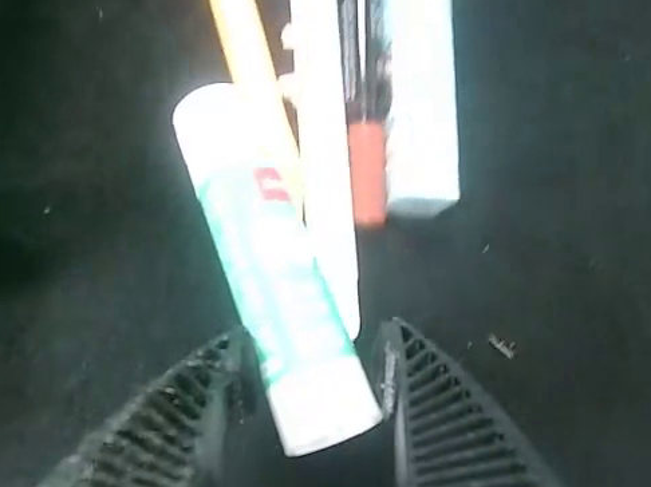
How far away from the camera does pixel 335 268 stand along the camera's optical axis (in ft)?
0.484

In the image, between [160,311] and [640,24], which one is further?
[640,24]

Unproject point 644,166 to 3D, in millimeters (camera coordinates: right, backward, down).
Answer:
(95, -186, -23)

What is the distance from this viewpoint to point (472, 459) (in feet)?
0.308

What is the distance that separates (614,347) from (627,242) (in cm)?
3.1

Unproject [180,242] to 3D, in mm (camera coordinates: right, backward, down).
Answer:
(-37, -153, 0)

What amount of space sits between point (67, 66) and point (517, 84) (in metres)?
0.126

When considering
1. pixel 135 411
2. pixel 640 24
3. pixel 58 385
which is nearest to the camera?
pixel 135 411

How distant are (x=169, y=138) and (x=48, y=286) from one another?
0.157 ft

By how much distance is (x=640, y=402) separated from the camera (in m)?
0.168

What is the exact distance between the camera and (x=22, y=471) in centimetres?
13.4

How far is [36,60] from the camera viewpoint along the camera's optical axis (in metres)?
0.157

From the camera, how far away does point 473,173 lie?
6.86 inches

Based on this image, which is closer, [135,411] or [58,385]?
[135,411]

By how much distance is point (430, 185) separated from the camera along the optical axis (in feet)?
0.500

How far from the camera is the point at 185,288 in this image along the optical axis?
0.494ft

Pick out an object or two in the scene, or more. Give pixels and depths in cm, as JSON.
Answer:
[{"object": "glue stick", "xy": [279, 289], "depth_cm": 11.9}]

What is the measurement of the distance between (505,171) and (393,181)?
0.041 m
